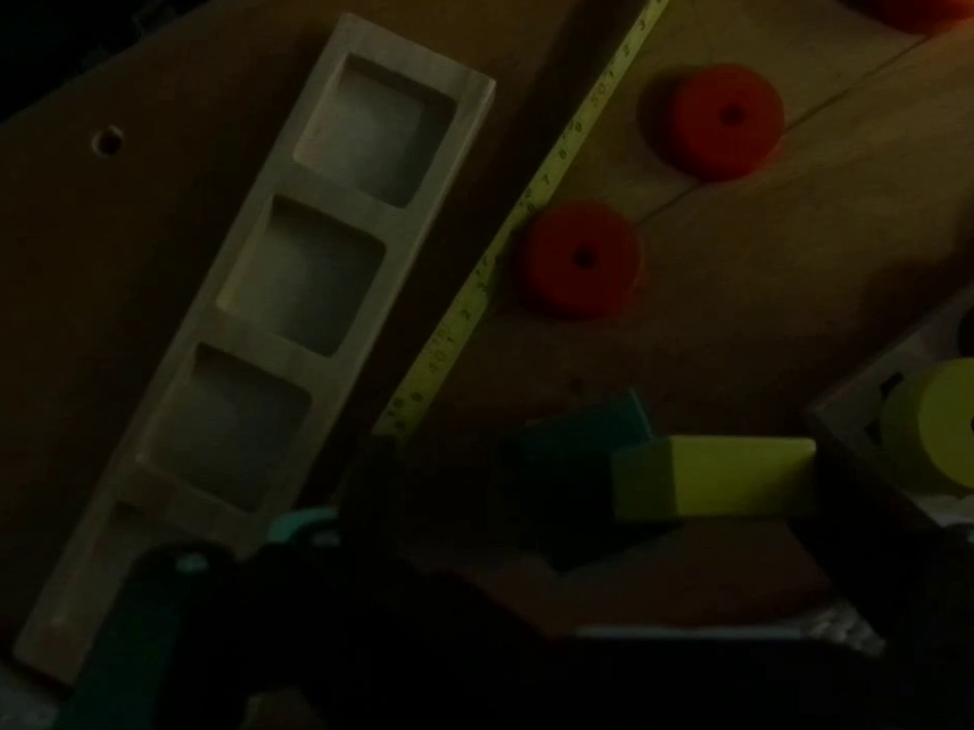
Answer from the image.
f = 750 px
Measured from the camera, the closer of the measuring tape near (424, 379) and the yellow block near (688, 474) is the yellow block.
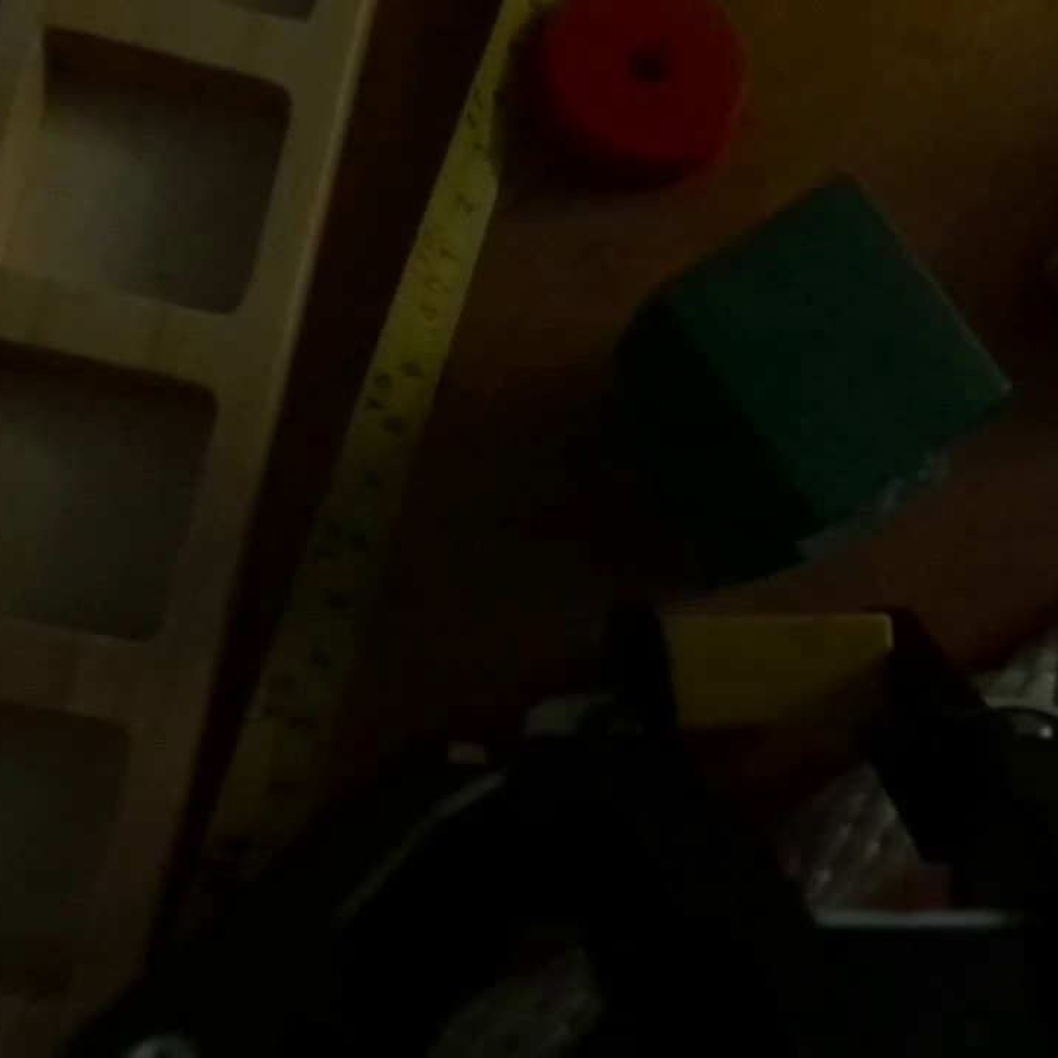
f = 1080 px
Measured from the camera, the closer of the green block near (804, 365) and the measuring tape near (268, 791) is the green block.
